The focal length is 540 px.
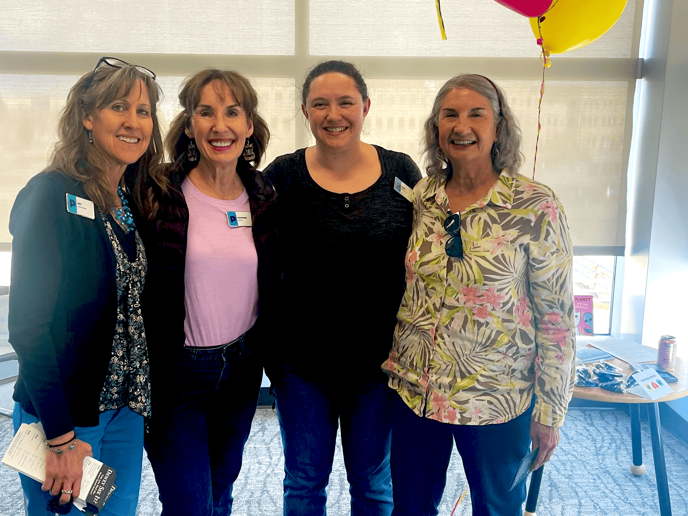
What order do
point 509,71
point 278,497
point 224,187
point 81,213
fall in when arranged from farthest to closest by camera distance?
point 509,71 → point 278,497 → point 224,187 → point 81,213

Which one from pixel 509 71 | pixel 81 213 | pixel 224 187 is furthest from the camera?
pixel 509 71

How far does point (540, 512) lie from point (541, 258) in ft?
5.09

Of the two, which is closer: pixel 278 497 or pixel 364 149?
pixel 364 149

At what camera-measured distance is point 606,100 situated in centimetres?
316

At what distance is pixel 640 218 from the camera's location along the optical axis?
324cm

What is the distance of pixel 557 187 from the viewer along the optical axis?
10.7 ft

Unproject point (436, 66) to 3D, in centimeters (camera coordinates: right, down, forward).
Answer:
(53, -111, 311)

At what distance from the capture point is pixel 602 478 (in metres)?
2.66

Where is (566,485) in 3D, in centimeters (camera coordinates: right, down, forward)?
(107, 110, 260)

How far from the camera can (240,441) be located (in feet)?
5.60

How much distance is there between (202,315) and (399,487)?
0.78 metres

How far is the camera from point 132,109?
1458 mm

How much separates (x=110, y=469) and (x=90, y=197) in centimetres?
70

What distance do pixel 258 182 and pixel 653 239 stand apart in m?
2.55

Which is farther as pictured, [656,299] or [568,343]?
[656,299]

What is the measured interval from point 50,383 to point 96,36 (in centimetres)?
246

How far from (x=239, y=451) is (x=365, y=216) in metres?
0.85

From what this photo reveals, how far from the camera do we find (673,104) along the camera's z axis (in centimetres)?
299

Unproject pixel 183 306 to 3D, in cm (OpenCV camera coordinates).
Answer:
(-45, 14, 149)

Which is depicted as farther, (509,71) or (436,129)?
(509,71)

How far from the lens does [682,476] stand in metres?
2.70

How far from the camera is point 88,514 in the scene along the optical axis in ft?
4.44
